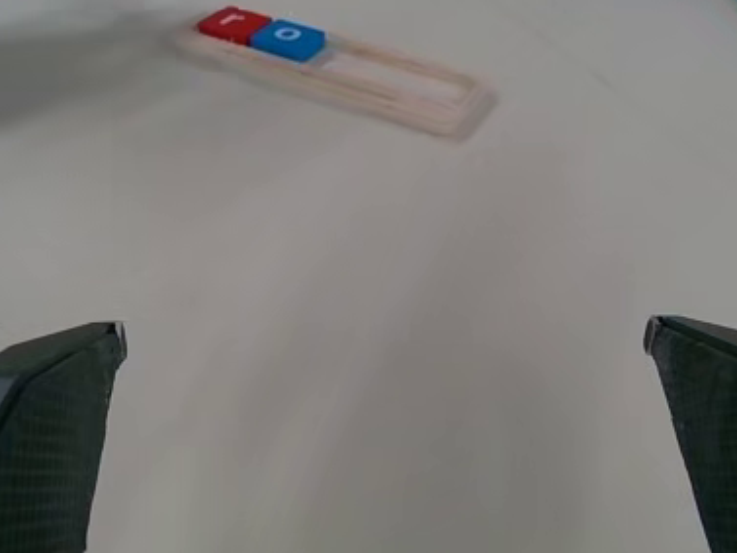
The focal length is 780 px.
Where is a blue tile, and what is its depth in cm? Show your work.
Pixel: (296, 42)
Edges: (258, 33), (321, 49)
Size in the image = sqrt((321 - 258)^2 + (49 - 33)^2) = 65 px
Actual size: about 3.7 cm
Depth = focal length * actual size / size in the image = 780 * 3.7 / 65 = 44.4 cm
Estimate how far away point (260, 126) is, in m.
0.37
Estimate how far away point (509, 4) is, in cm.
50.4
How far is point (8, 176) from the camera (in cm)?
33.2
